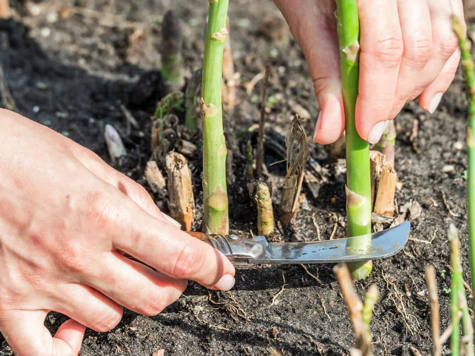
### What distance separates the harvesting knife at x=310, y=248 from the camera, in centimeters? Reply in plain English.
The distance from the camera to the harvesting knife at x=310, y=248 is 65.4 cm.

